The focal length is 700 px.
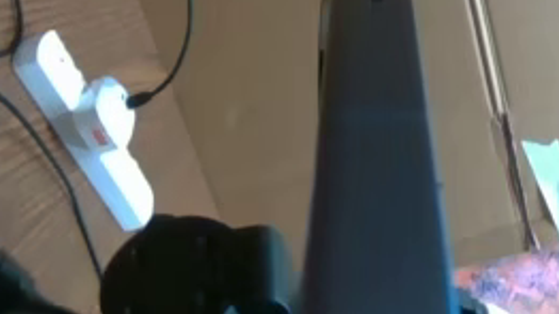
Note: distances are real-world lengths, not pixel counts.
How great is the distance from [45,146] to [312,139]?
48.7cm

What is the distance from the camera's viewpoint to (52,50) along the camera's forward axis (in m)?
0.611

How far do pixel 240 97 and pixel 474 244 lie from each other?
0.421 meters

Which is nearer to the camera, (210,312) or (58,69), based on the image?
(210,312)

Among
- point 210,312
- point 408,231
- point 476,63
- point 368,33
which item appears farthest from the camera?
point 476,63

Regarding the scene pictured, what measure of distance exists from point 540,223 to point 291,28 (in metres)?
0.476

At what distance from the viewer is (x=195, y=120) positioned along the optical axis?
1.033m

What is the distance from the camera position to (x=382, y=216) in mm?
71

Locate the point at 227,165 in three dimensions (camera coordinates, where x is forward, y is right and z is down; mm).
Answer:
(1047, -76, 14)

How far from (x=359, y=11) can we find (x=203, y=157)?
3.104 feet

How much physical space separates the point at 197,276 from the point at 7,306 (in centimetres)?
9.0

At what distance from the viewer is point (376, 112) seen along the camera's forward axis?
8.6 centimetres

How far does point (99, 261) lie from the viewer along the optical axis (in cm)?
63.5

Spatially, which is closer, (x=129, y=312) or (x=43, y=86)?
(x=129, y=312)

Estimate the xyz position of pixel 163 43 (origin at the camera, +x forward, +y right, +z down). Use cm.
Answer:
(100.6, -16.1, -15.7)

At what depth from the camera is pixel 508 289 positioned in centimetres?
106.7

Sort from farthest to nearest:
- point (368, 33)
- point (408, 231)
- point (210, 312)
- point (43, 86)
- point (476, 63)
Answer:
point (476, 63) > point (43, 86) > point (210, 312) > point (368, 33) > point (408, 231)

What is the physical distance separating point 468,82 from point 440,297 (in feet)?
3.156

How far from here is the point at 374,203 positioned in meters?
0.073

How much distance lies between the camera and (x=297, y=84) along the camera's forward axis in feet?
3.293

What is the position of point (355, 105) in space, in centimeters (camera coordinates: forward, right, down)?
(8.8, 1.0, -0.6)

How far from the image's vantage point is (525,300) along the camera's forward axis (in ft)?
3.513

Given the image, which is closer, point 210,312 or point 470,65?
point 210,312
